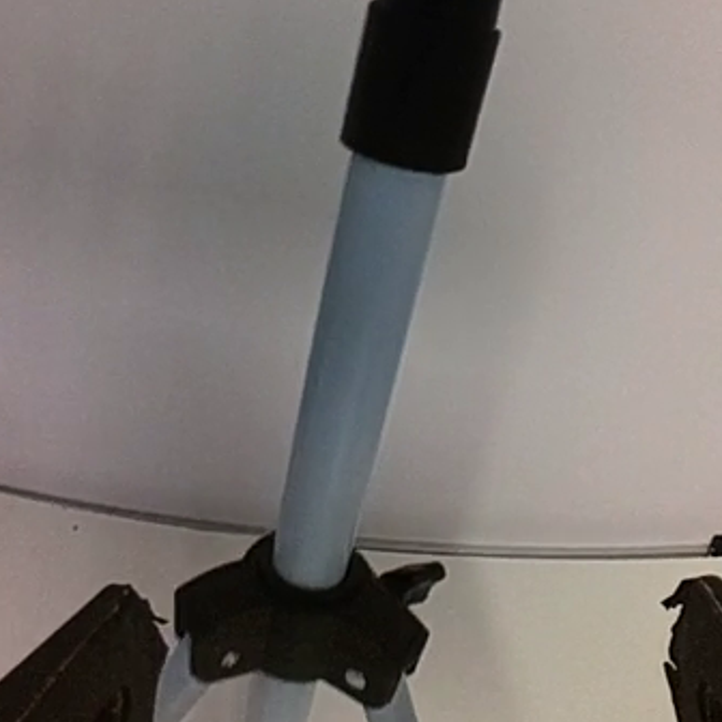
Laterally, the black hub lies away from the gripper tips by 2.6 cm left.
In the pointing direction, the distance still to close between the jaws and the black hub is 4.6 cm.
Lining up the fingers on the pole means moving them 1.0 cm left and 0.4 cm up.
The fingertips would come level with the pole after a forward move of 6.1 cm.
